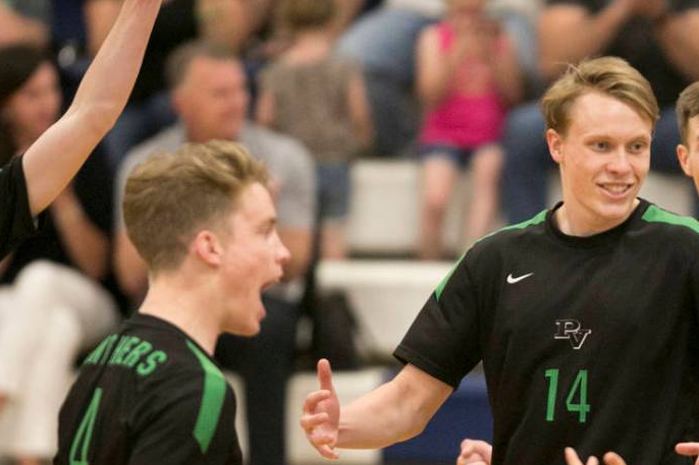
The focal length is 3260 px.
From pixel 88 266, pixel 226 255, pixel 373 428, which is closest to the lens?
pixel 226 255

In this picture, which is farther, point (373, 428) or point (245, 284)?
point (373, 428)

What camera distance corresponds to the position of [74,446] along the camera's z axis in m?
6.63

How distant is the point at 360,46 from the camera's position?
1766 centimetres

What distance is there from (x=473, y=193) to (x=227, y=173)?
989cm

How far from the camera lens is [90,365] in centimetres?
676

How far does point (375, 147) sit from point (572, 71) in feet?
31.2

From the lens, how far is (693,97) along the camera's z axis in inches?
351

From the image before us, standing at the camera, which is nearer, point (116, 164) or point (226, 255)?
point (226, 255)

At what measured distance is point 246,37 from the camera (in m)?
18.9

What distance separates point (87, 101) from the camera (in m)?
8.10

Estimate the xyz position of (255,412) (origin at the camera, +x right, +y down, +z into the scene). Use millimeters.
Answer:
(-429, 820, 14844)

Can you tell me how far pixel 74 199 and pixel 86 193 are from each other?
15 cm

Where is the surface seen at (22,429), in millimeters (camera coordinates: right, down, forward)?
(-1503, 910, 15029)

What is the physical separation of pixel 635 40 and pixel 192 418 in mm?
10125

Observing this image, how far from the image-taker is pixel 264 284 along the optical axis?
23.0 feet

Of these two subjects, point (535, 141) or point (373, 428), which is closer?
point (373, 428)

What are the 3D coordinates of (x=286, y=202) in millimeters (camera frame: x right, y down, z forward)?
(-300, -141, 15604)

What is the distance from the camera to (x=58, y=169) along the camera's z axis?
811cm

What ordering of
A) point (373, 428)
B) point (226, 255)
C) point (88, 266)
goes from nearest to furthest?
1. point (226, 255)
2. point (373, 428)
3. point (88, 266)

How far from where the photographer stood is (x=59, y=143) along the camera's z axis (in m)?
8.07

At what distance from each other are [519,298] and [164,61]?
9344 millimetres

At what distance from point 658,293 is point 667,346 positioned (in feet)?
0.44
